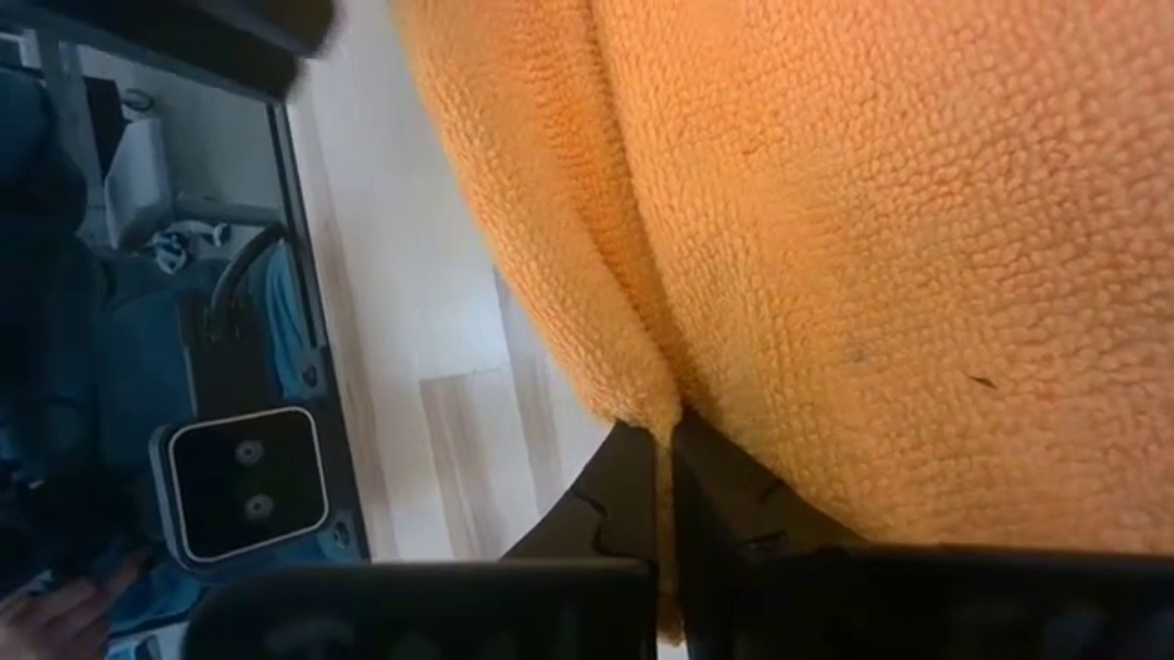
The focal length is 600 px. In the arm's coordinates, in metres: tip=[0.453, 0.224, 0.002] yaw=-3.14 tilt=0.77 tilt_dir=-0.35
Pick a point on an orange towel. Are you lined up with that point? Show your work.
Orange towel: at (646, 395)
Going straight down, the gripper lands at: (652, 429)
Gap right in the picture ≈ 0.009 m
Gap up in the picture ≈ 0.010 m
Picture right, in the arm's axes = (cos(yaw), sin(yaw)) = (cos(-3.14), sin(-3.14)) = (-1.000, -0.002)
Picture up, in the arm's axes = (-sin(yaw), cos(yaw)) = (0.002, -1.000)
Move = gap right · picture right + gap up · picture up = 0.009 · (-1.000, -0.002) + 0.010 · (0.002, -1.000) = (-0.009, -0.010) m
New position = tip + move = (0.453, 0.224) + (-0.009, -0.010) = (0.444, 0.214) m
Distance to move = √((-0.009)² + (-0.010)²) = 0.013 m
Lined up (within 0.02 m)? 0.013 < 0.02, so yes
